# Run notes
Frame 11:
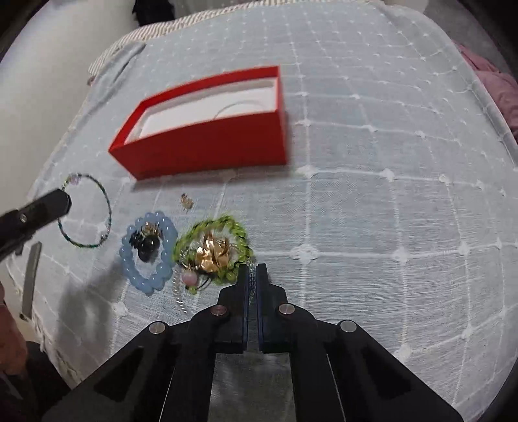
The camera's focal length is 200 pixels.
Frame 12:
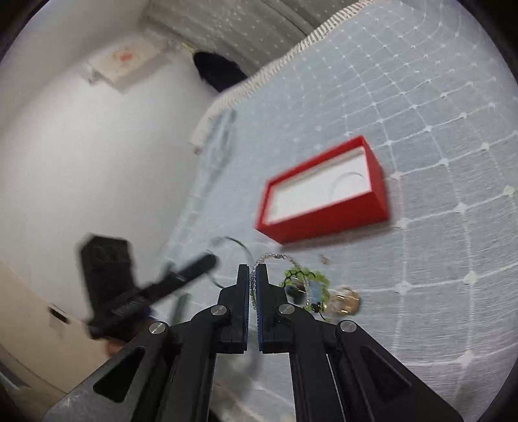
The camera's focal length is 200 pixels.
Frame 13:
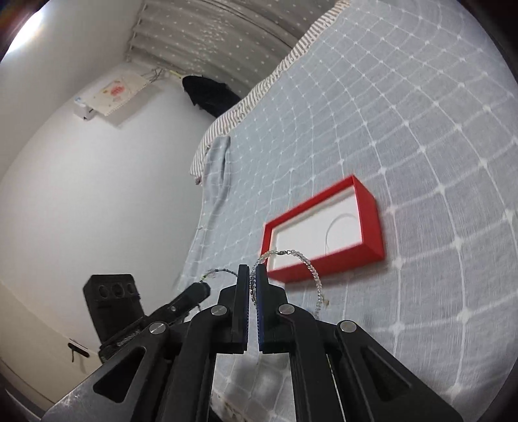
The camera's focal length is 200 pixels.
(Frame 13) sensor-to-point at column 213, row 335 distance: 6.7 cm
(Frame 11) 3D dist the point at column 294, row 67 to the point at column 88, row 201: 41.4 cm
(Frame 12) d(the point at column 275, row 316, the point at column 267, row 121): 85.4 cm
